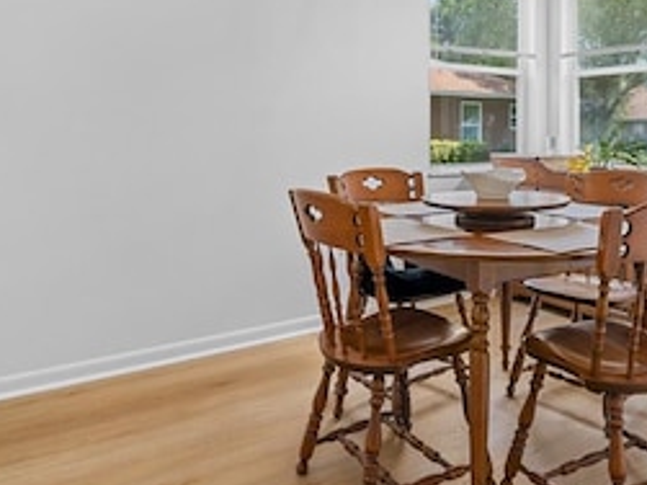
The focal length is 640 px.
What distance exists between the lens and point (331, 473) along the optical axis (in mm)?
2139

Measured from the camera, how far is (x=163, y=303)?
314 cm

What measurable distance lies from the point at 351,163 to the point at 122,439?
1683 mm

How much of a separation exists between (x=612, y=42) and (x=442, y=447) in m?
2.89

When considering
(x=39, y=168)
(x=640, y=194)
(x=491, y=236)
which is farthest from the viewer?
(x=39, y=168)

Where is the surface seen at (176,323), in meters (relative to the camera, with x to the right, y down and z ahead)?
(-0.60, 0.33, 3.18)

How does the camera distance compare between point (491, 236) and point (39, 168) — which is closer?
point (491, 236)

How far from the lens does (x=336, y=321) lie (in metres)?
1.96

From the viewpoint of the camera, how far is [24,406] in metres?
2.82

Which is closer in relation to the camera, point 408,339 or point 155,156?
point 408,339

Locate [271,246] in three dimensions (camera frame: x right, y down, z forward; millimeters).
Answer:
(-210, -7, 3344)

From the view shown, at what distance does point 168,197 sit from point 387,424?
1.51 metres

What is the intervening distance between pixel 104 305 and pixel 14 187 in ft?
1.96

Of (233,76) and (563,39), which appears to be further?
(563,39)

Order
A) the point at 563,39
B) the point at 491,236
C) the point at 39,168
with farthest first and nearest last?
the point at 563,39, the point at 39,168, the point at 491,236

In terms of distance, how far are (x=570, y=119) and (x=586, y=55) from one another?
1.50 feet

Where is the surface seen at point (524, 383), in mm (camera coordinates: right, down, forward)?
(870, 582, 2710)

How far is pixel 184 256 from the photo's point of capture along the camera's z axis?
316cm

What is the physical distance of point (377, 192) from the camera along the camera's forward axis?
9.09 feet

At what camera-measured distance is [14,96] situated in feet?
9.02

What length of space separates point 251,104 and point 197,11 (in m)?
0.48

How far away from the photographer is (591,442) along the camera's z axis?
2.17 m

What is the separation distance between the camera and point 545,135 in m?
4.28
